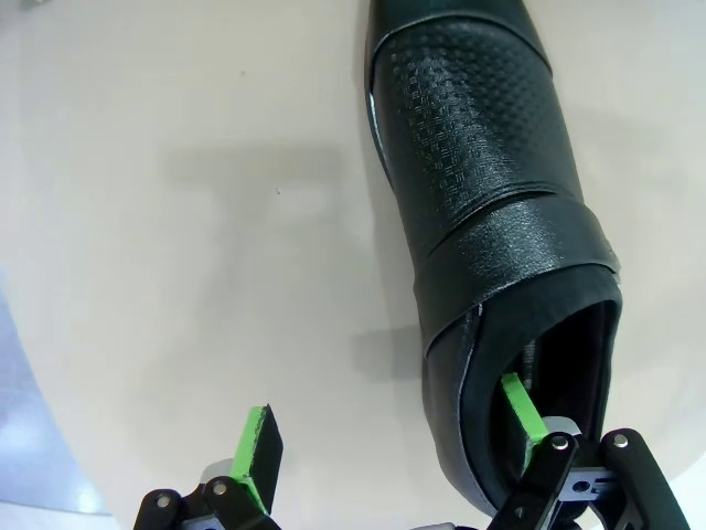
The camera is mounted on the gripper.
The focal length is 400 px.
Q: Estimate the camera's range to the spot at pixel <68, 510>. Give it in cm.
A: 126.3
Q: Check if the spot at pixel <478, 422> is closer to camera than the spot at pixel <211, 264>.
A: yes
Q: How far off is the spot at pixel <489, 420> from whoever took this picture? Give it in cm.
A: 12.2
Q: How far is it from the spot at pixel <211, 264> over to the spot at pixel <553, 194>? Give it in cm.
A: 14.7
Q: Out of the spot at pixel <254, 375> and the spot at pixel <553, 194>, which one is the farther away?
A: spot at pixel <254, 375>
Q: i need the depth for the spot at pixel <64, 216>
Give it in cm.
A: 16.3
